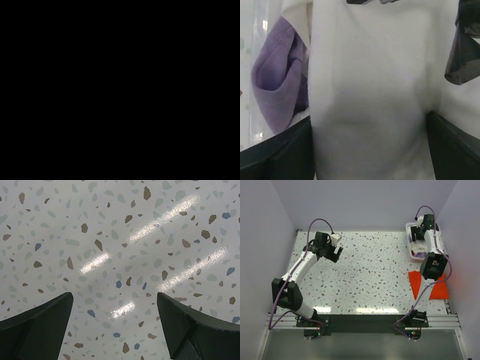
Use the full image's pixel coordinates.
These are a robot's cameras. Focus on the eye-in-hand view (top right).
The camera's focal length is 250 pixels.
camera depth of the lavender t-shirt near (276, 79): 14 cm
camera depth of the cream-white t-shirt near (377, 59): 13 cm
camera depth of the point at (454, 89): 13 cm
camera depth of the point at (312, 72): 13 cm
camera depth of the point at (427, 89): 13 cm
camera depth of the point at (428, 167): 15 cm
